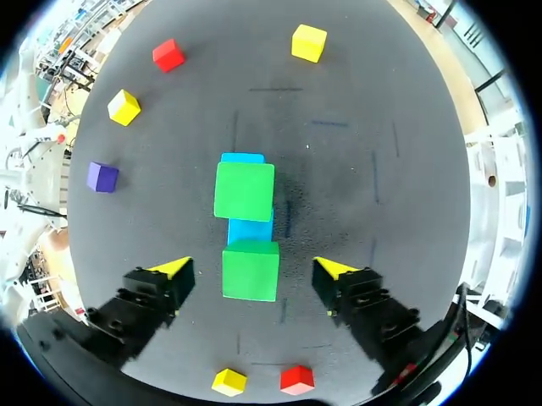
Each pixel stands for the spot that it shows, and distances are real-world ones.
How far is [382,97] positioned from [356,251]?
16.5cm

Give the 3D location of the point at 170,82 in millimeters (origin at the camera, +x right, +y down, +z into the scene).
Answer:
(-106, -138, 165)

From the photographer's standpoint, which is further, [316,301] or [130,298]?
[316,301]

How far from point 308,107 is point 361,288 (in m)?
0.150

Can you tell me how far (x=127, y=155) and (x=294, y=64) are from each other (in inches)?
8.44

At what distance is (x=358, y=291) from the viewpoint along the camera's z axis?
6.1 centimetres

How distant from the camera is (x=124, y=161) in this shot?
0.167 metres

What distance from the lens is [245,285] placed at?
3.54 inches

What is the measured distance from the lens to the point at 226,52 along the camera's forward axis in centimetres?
15.8

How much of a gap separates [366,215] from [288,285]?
0.094 metres

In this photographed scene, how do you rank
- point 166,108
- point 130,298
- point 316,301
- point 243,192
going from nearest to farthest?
point 130,298
point 243,192
point 316,301
point 166,108

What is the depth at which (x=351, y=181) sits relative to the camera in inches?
5.57

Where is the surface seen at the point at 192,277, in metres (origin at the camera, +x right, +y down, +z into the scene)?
(-0.041, 0.051, 0.098)

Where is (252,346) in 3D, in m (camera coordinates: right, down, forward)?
(-0.006, 0.165, 0.145)

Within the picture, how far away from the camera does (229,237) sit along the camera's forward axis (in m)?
0.121

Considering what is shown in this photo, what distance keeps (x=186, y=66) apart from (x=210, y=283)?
0.247 meters

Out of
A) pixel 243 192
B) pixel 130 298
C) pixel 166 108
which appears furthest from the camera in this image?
pixel 166 108

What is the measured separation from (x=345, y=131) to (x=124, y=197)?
0.797 ft

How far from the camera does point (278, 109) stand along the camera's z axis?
150 mm

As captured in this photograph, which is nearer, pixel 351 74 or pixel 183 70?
pixel 351 74

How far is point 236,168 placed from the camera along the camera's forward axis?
9.2 cm

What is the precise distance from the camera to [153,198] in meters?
0.160
